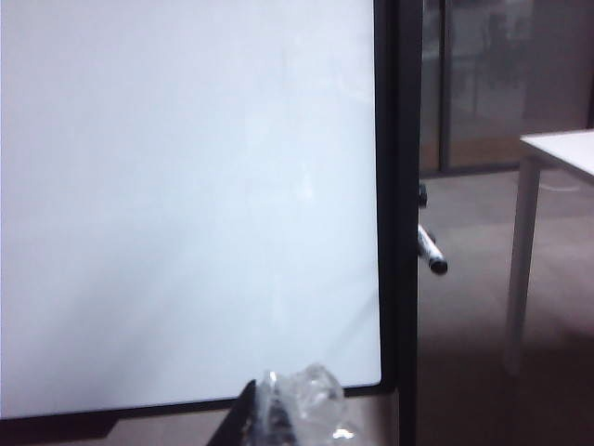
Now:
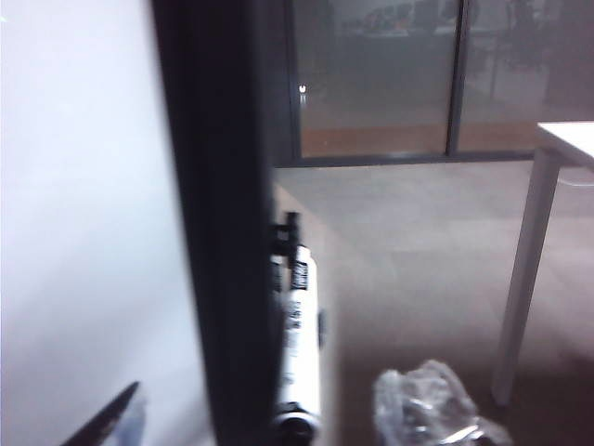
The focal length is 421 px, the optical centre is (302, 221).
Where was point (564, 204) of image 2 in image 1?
[550, 207]
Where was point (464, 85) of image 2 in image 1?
[451, 107]
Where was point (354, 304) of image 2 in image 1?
hidden
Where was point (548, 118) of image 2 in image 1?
[529, 131]
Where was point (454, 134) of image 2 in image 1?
[445, 151]
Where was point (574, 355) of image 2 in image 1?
[569, 332]
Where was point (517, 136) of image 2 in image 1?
[502, 149]
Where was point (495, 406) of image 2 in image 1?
[507, 376]
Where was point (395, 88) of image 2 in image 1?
hidden
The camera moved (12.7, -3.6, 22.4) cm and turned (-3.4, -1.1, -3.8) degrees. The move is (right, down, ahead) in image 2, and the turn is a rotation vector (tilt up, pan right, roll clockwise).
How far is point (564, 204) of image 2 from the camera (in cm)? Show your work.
Match in image 1: (550, 207)
Lens distortion: small
With the camera's turn undone = (550, 207) rotated by (3.4, 1.1, 3.8) degrees = (563, 199)
Parallax in y = 199 - 204 = -5 px, too small to triangulate
Depth ~ 213.5 cm
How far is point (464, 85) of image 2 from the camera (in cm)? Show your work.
Match in image 1: (451, 107)
Lens distortion: small
With the camera's turn undone = (451, 107) rotated by (3.4, 1.1, 3.8) degrees = (471, 90)
Parallax in x = 471 - 464 = 7 px, too small to triangulate
Depth ~ 250.0 cm
